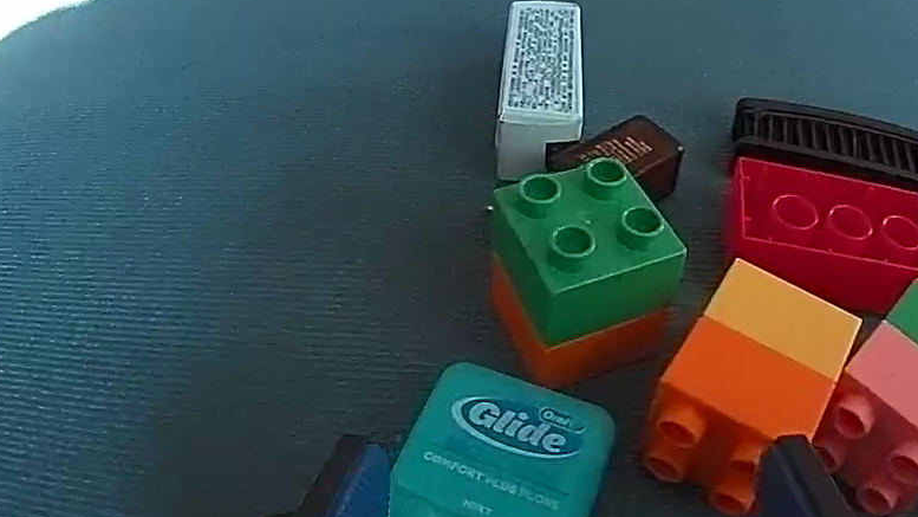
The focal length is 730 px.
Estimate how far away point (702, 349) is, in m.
0.14
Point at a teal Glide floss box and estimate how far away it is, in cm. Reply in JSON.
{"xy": [502, 493], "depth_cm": 13.0}
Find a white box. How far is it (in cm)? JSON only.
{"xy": [538, 66], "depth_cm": 20.7}
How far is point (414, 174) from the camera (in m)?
0.21
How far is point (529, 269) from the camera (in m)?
0.14
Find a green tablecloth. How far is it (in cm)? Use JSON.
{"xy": [108, 301], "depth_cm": 16.7}
